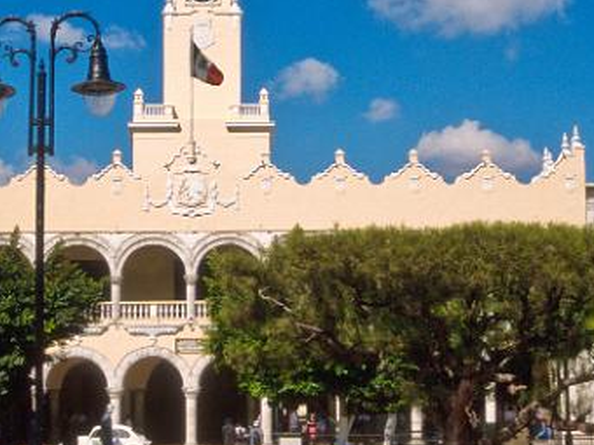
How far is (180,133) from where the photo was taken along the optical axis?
148ft

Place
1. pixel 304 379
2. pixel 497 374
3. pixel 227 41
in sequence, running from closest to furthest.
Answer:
1. pixel 497 374
2. pixel 304 379
3. pixel 227 41

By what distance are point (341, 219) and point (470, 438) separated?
2688cm

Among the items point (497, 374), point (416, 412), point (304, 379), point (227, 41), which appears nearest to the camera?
point (497, 374)

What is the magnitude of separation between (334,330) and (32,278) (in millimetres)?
13109

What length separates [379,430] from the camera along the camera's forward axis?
38797 millimetres

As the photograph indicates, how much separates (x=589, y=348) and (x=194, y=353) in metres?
24.5

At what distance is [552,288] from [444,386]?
5.22 ft

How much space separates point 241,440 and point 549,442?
31.1 ft

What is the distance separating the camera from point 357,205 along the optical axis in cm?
3950

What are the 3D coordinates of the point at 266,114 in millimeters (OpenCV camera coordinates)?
(-1062, -3753, 45215)

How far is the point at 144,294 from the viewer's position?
43.3 m

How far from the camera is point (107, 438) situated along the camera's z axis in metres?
28.4

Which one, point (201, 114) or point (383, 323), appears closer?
point (383, 323)

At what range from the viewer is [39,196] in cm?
1252

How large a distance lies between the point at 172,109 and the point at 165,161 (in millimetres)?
4100

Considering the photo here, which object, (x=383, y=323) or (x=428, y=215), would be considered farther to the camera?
(x=428, y=215)

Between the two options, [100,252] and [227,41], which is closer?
[100,252]

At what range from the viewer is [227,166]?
1627 inches

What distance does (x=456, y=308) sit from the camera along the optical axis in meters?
14.2

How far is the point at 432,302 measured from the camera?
14292 mm

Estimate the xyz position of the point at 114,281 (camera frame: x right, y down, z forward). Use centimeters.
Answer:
(-546, 178, 3889)

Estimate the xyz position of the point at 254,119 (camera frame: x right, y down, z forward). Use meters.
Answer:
(-1.49, -3.57, 45.20)
